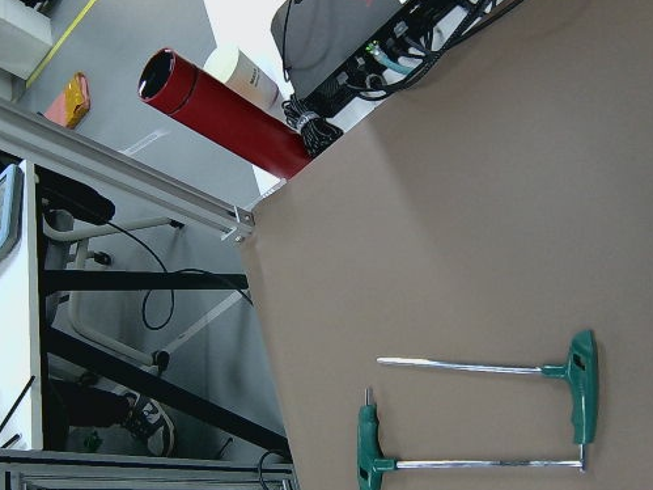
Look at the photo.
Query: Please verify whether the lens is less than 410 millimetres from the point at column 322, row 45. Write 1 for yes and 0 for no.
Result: 0
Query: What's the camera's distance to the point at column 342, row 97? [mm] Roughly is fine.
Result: 779 millimetres.
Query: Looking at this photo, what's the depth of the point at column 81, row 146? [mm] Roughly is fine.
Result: 564 millimetres.
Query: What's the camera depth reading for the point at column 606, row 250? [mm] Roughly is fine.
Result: 461 millimetres.
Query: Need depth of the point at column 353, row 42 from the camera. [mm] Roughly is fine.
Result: 743 millimetres.
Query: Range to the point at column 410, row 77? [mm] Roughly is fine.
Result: 647 millimetres.
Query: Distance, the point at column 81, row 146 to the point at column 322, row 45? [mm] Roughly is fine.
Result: 347 millimetres.
